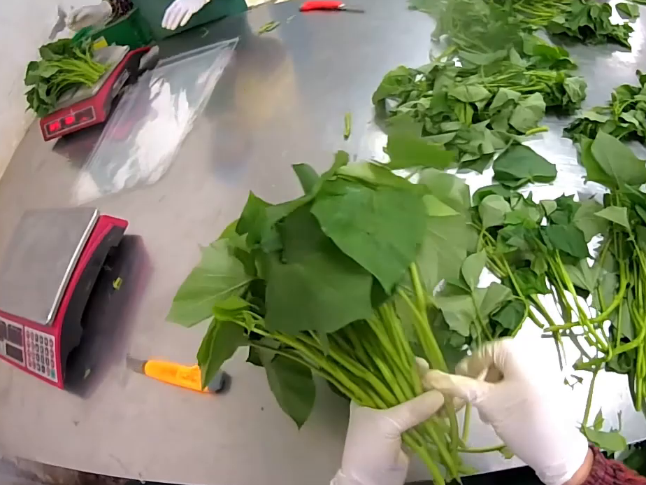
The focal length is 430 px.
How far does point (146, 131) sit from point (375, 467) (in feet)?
3.208

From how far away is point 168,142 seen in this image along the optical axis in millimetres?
915

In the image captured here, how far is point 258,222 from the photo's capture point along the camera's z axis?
0.394 meters

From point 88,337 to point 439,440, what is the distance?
0.643 m

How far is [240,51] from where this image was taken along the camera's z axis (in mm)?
1375

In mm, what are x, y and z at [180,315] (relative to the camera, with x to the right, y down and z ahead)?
(-128, 61, 363)

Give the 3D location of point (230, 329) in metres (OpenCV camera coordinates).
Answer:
(-0.080, 0.071, 0.353)

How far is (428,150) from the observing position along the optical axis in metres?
0.315

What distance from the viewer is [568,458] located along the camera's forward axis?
0.250m

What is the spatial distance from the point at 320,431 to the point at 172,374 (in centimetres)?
23.2

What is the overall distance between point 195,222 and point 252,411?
33.7 cm

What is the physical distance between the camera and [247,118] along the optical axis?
1609 millimetres

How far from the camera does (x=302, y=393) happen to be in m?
0.400

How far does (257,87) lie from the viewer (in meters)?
1.557

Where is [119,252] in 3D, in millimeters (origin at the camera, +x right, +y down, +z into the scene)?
(-398, 11, 765)

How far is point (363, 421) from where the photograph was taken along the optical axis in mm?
349
